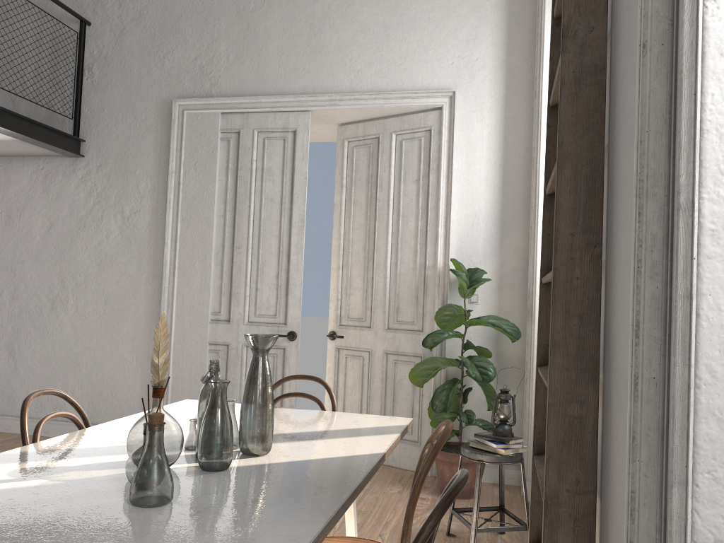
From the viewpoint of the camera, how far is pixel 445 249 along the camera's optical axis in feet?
15.7

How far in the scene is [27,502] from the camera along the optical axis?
4.83 feet

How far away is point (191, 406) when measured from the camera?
2819mm

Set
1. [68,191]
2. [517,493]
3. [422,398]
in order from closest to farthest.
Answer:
1. [517,493]
2. [422,398]
3. [68,191]

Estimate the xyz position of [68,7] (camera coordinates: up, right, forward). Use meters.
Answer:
(2.26, -2.47, 5.26)

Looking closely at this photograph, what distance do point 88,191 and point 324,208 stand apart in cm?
4135

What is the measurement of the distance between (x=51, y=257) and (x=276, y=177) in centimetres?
218

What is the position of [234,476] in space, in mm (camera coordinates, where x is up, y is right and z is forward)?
(-560, -359, 1762)

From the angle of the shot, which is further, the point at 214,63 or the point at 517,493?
the point at 214,63

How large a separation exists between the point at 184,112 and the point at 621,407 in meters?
4.91

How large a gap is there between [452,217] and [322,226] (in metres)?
42.5

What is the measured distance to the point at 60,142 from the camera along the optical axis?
17.3 feet

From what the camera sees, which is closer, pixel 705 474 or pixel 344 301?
pixel 705 474

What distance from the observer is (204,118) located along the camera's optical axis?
208 inches

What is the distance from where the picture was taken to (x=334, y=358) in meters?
5.33

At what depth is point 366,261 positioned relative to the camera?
5.20 m

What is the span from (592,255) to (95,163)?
5.11 m

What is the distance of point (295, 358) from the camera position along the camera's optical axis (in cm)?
502

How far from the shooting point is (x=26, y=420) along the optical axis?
2.09 meters

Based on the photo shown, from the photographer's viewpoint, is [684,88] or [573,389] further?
[573,389]

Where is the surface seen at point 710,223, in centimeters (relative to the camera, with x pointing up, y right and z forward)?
(6, 39, 71)

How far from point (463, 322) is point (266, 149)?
2202mm

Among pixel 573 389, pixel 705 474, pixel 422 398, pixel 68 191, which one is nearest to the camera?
pixel 705 474
